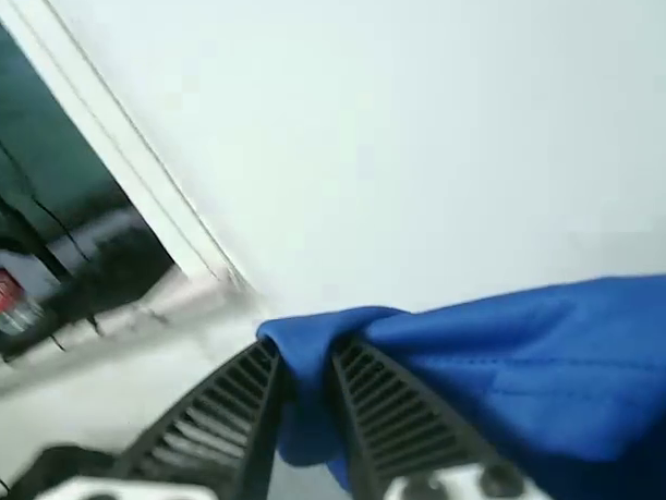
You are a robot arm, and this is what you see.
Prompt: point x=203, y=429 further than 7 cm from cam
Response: yep

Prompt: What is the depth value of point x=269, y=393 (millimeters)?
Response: about 104 mm

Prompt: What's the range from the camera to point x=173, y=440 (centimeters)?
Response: about 8.7 cm

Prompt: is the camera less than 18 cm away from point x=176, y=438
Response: yep

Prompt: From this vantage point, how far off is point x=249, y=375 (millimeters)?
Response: about 107 mm

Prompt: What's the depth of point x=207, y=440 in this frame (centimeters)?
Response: about 8.8 cm

